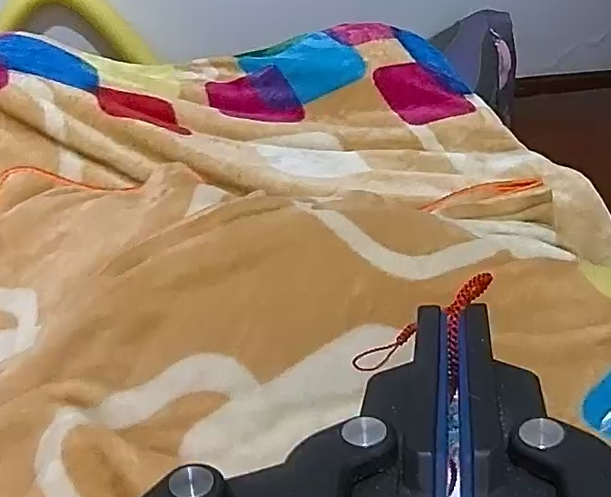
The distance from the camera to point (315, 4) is 1391 millimetres.
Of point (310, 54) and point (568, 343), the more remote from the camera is point (310, 54).
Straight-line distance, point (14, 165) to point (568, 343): 509 millimetres.
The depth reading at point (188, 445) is 288 millimetres.
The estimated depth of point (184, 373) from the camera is 314 millimetres.
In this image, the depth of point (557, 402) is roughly 300 millimetres.
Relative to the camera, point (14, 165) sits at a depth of 500 millimetres.
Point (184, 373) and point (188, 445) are 43 millimetres apart.
